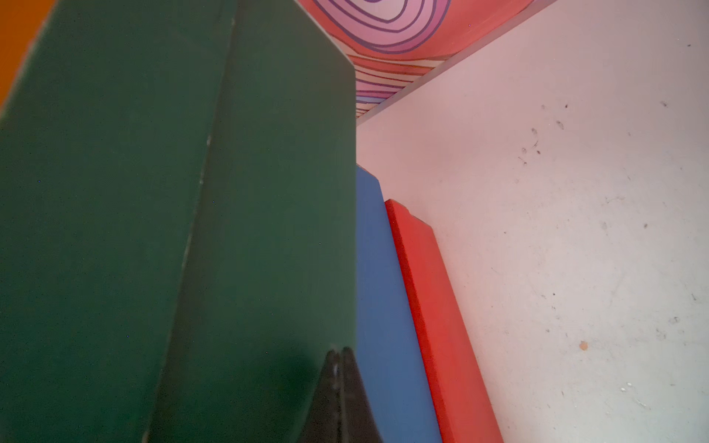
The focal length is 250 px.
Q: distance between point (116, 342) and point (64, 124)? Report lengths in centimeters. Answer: That's roughly 5.2 centimeters.
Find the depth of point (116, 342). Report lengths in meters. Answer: It's roughly 0.061 meters from the lens.
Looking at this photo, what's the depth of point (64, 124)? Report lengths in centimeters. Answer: 6.2 centimeters from the camera.
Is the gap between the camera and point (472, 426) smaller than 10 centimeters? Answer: no
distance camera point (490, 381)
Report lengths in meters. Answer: 0.274 meters from the camera.
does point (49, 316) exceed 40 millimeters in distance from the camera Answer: yes
